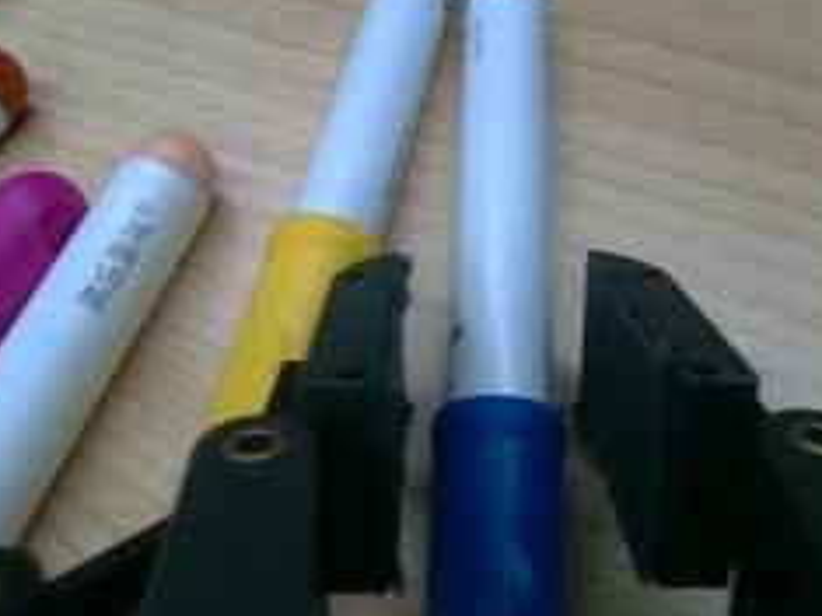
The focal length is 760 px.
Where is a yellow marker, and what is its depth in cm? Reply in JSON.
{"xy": [369, 148], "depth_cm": 10.7}
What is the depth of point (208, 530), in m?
0.06
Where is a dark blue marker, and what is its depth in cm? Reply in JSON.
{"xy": [498, 211], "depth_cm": 10.0}
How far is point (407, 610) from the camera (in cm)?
9.4
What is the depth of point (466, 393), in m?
0.09
